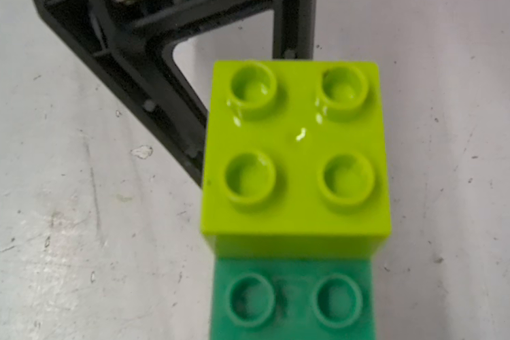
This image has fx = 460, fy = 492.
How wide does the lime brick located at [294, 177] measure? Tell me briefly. I'd say 3.1 centimetres.
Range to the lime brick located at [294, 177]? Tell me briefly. That's 7.7 centimetres.
